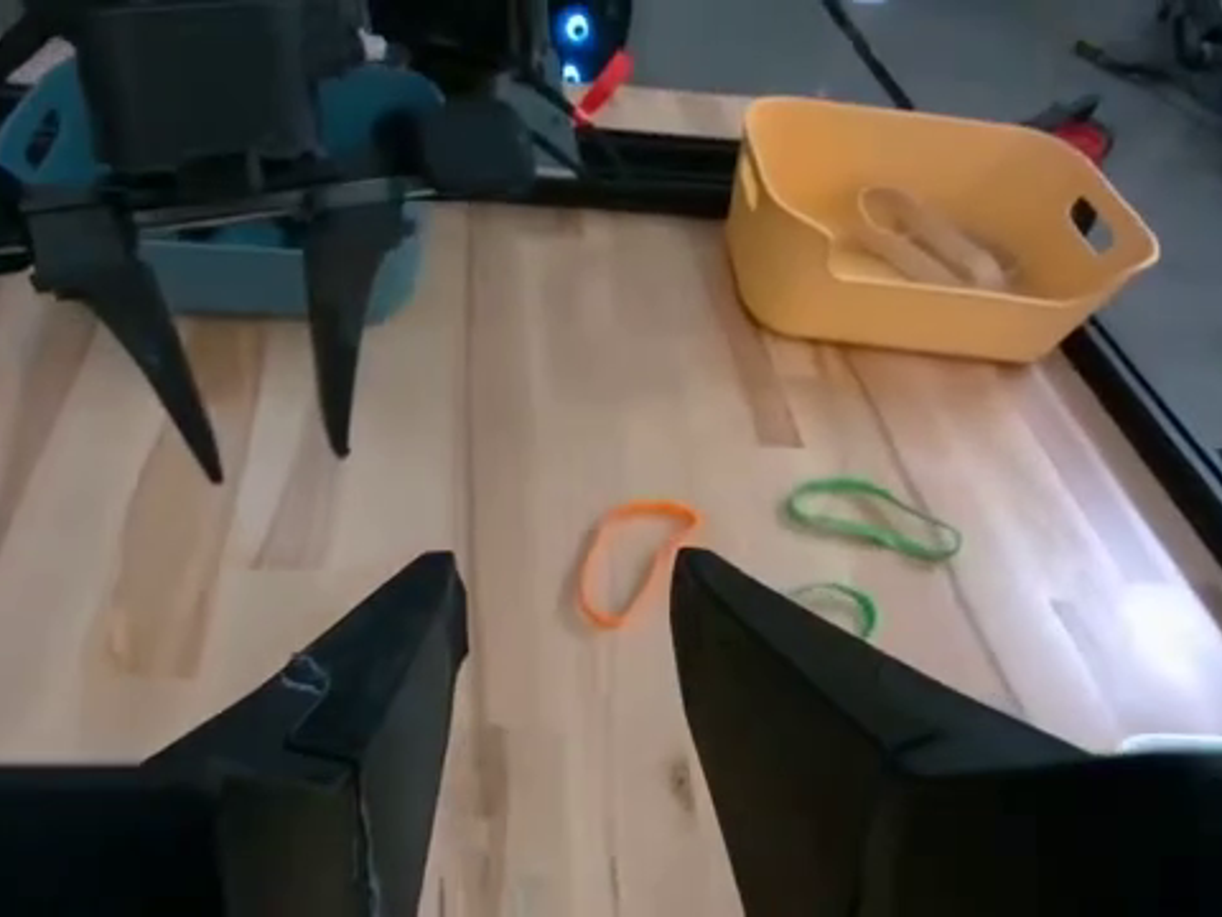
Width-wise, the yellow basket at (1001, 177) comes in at 20.8cm.
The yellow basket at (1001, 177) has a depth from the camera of 50.0cm.
